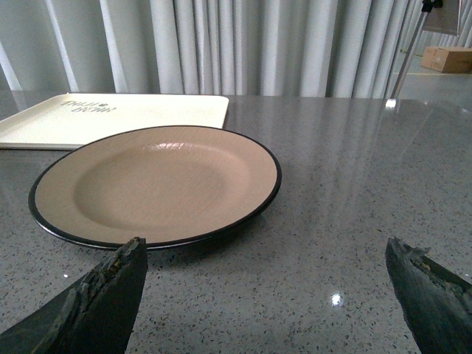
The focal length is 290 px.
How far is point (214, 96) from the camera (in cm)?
65.8
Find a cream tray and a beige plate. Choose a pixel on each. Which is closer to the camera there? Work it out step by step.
Cream tray: pixel (111, 119), depth ≈ 54.9 cm
Beige plate: pixel (155, 185), depth ≈ 31.3 cm
Compare the depths: 31.3 < 54.9
Answer: beige plate
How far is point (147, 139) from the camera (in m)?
0.358
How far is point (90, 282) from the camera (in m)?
0.074
